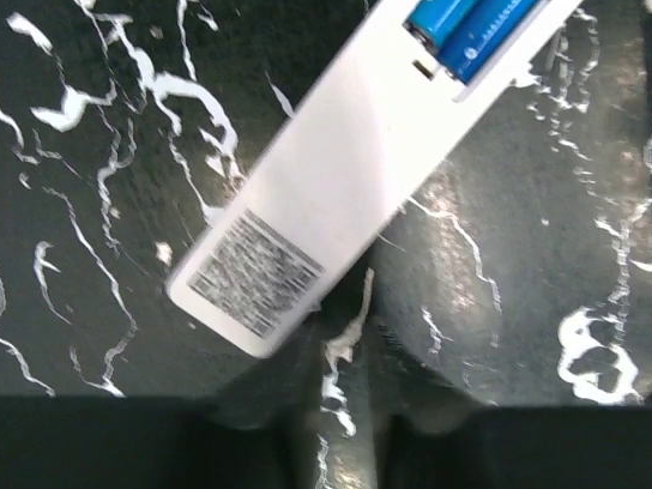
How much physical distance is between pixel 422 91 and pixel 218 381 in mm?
116

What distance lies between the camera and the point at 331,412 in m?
0.165

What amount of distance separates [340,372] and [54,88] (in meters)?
0.121

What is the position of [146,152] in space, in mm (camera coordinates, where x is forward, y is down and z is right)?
(139, -26, -52)

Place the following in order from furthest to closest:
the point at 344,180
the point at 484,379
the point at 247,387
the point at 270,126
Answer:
the point at 484,379 > the point at 270,126 > the point at 344,180 > the point at 247,387

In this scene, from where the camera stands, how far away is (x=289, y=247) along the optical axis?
12.1 cm

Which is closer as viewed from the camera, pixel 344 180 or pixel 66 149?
pixel 344 180

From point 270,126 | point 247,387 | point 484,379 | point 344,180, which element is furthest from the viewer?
point 484,379

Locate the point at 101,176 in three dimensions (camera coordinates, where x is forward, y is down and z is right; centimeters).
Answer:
(14.1, -2.0, -6.6)

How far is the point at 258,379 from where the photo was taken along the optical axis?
8.9 cm

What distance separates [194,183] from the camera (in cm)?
14.1

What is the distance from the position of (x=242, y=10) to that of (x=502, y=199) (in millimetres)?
90

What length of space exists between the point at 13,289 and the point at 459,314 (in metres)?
0.145

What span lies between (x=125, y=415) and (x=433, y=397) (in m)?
0.057

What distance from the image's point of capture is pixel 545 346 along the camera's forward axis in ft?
0.503

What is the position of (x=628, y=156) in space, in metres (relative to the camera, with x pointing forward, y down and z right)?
(0.133, -0.026, 0.089)

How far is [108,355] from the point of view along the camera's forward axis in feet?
0.527

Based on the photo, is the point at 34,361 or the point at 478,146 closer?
the point at 478,146

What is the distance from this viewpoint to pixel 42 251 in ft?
0.491

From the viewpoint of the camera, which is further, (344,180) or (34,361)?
(34,361)

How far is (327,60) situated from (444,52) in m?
0.036

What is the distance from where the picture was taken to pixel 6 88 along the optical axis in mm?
135

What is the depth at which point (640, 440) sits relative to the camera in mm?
30
